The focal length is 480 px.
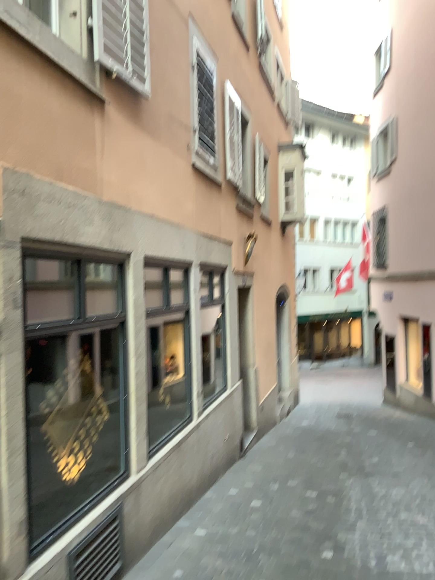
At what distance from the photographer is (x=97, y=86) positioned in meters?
3.20

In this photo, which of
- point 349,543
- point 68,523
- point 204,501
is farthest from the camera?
point 204,501

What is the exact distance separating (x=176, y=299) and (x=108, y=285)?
114cm

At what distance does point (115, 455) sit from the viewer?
3.56 metres

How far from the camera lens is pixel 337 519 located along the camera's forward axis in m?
4.40

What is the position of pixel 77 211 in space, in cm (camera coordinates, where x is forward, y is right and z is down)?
(296, -86, -47)

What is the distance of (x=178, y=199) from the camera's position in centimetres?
464

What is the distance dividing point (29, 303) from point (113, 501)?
149 cm

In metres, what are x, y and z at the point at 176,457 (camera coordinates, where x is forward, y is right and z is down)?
(4.44, -0.38, 1.55)

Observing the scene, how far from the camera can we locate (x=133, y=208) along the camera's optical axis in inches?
148

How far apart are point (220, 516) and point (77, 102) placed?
365cm

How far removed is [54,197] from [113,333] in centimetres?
121

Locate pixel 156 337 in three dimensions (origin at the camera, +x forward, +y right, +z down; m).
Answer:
(4.35, -0.56, 0.44)

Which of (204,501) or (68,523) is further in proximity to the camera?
(204,501)

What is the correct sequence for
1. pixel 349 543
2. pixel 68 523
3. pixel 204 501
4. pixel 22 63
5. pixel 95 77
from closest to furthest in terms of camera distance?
pixel 22 63
pixel 68 523
pixel 95 77
pixel 349 543
pixel 204 501

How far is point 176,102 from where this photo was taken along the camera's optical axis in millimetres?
4711

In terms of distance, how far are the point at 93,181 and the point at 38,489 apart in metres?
1.87

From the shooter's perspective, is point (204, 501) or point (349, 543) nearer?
point (349, 543)

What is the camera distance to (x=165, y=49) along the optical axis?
443 centimetres

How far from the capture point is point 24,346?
2.54 meters

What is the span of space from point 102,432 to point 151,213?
1798 mm

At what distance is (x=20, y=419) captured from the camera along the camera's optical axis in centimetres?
237

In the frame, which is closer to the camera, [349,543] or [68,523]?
[68,523]
